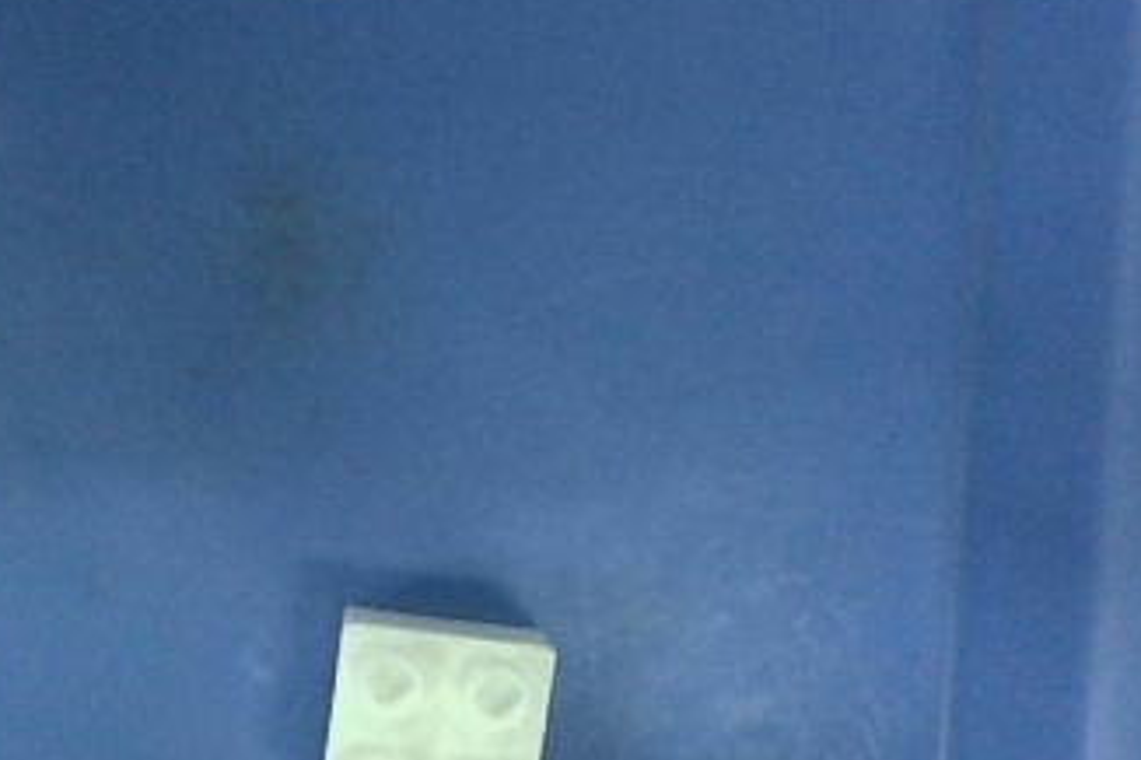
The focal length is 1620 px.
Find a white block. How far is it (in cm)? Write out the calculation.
Location: (439, 705)
Edge pixels: (329, 717), (541, 744)
Apparent size = √((541 − 329)² + (744 − 717)²) = 214 px
Real size ≈ 3.3 cm
Depth = focal length × real size / apparent size = 1620 × 3.3 / 214 = 25.0 cm
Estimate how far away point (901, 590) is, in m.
0.266
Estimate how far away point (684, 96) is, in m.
0.254
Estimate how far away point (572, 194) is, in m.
0.256
